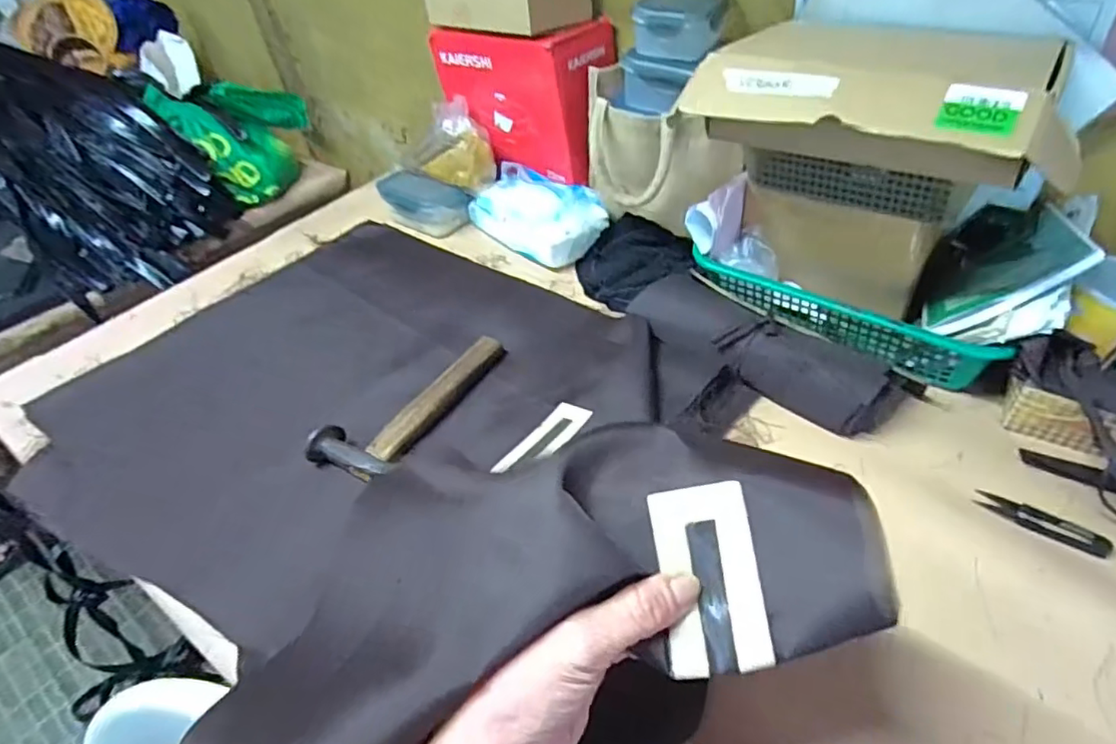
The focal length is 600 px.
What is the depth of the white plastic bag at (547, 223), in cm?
83.5
